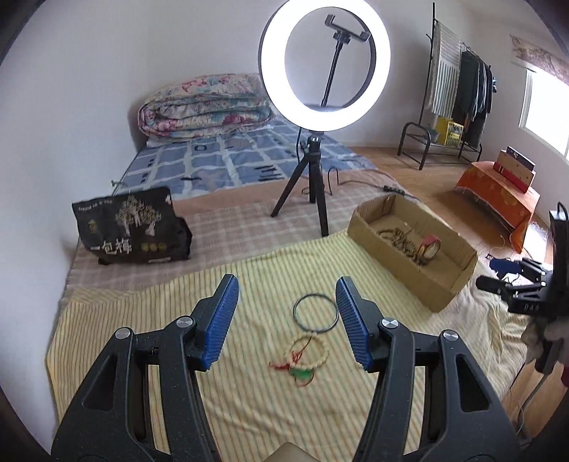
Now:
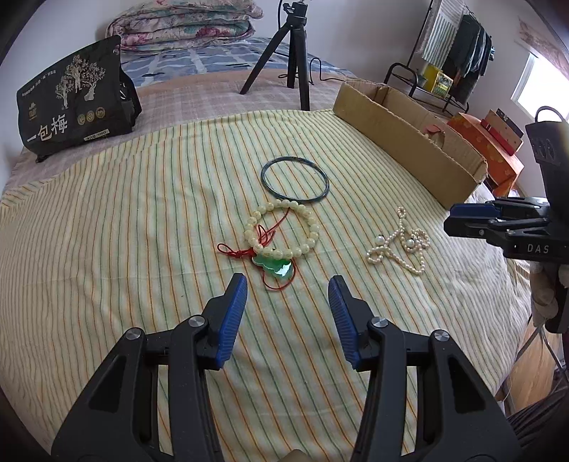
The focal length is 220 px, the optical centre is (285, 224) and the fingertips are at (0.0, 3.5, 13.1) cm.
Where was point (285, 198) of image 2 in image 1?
[309, 330]
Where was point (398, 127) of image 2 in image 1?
[395, 255]
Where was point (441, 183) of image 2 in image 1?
[428, 294]
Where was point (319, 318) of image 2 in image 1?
[325, 399]
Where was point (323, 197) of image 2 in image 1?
[333, 326]
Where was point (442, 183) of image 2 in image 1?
[429, 294]
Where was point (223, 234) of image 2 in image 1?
[272, 355]
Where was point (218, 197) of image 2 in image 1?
[266, 329]
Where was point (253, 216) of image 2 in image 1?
[289, 344]
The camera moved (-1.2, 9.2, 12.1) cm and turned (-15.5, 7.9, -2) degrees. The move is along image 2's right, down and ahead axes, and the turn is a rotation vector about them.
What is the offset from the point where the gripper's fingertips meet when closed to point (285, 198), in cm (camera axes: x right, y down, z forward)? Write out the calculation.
Match in image 1: (309, 330)
Lens distortion: too large to triangulate
Estimated depth: about 19.9 cm
Right of the camera = (x - centre x) * depth / focal length = (285 - 285) * 19.9 / 220 = 0.0 cm
Down from the camera = (y - centre y) * depth / focal length = (198 - 224) * 19.9 / 220 = -2.4 cm
Offset = (right, down, depth) - fingertips = (0.0, -2.4, 19.9) - (0.0, 3.5, 13.1) = (0.0, -5.9, 6.8) cm
Between the fingers? no
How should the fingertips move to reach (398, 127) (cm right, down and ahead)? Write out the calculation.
Match in image 1: (395, 255)
Lens distortion: too large to triangulate
Estimated depth: about 24.5 cm
Right of the camera: about 15.1 cm
Down from the camera: about -12.9 cm
Offset = (right, down, depth) - fingertips = (15.1, -12.9, 24.5) - (0.0, 3.5, 13.1) = (15.1, -16.4, 11.4) cm
Between the fingers? no
